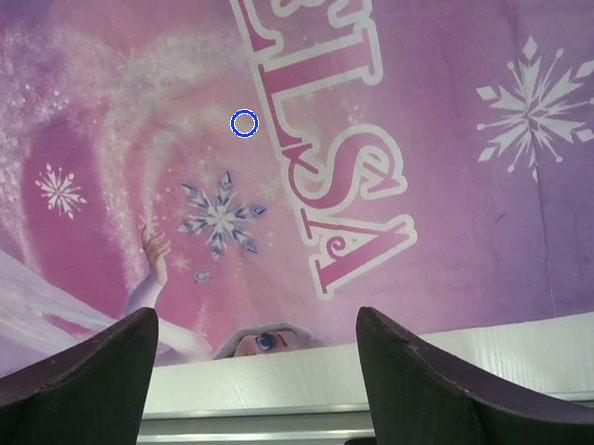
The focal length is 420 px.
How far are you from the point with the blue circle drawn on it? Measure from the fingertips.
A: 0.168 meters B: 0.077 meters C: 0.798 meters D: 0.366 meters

A

